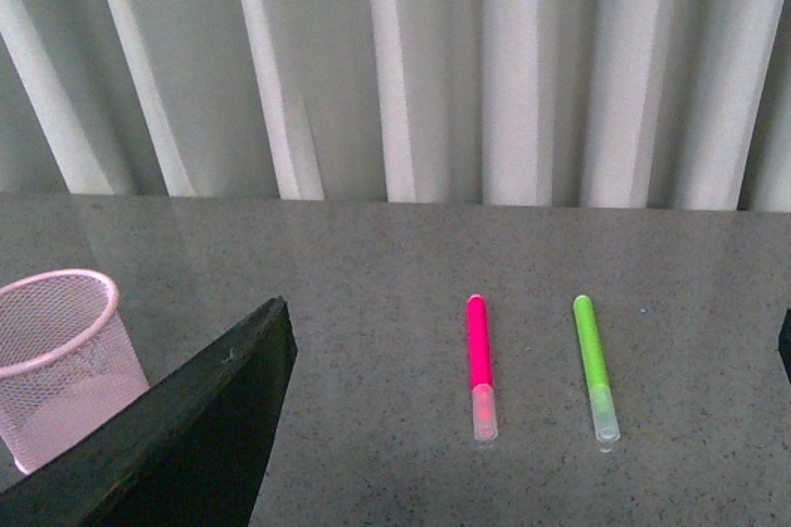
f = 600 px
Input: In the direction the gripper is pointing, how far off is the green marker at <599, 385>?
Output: 21.4 centimetres.
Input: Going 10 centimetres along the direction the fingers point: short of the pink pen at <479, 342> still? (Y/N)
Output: Y.
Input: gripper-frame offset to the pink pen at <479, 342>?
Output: 0.8 centimetres to the left, 26.2 centimetres down and 25.7 centimetres forward.
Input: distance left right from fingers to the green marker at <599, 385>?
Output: 7.6 centimetres to the right.
